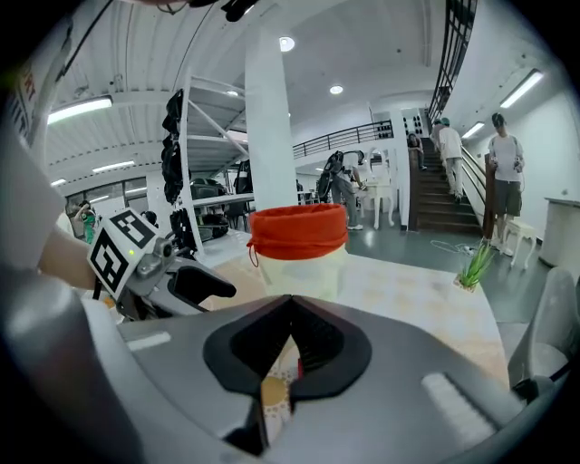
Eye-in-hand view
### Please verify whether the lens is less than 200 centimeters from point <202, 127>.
Yes

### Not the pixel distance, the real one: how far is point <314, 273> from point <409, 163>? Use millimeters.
2474 millimeters

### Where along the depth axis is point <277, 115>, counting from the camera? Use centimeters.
80.9 centimeters from the camera.

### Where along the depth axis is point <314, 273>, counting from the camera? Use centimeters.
Estimated at 19.9 centimeters.

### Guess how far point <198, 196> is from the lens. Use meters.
1.122 meters.

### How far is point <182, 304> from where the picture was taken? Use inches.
4.6 inches or so.

